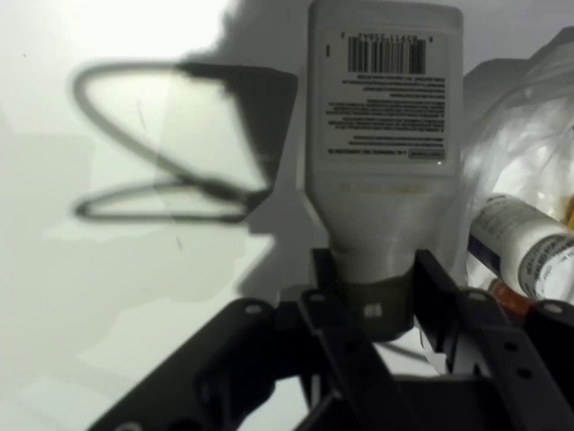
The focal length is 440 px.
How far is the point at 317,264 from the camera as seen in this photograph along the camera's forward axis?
0.504 ft

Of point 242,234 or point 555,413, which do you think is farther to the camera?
point 242,234

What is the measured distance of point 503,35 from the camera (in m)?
0.261

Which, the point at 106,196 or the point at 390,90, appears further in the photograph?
the point at 106,196

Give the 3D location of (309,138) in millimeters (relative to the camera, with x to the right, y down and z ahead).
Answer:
(8, -26, 148)

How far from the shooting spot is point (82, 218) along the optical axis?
0.895 feet

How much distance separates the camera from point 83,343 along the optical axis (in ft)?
0.998

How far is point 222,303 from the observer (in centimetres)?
30.6

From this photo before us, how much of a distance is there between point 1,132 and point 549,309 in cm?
27.7

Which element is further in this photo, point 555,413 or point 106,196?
point 106,196

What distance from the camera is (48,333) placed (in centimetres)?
29.8

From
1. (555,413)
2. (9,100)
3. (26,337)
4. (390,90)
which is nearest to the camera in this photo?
(555,413)

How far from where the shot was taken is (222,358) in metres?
0.099

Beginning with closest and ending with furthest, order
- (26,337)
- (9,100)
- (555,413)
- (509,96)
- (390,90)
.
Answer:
(555,413) < (390,90) < (509,96) < (9,100) < (26,337)

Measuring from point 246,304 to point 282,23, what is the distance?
18.2 centimetres

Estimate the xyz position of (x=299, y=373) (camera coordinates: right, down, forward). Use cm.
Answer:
(0.3, 4.5, 12.3)

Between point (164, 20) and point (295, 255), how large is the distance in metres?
0.162

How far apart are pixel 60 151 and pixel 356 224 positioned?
19.4cm

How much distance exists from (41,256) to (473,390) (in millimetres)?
270

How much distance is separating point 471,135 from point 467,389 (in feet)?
0.536

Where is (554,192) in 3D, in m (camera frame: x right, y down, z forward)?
(0.184, -0.016, 0.300)

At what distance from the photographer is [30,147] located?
0.254 metres

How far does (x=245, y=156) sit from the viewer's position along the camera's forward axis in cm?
27.0
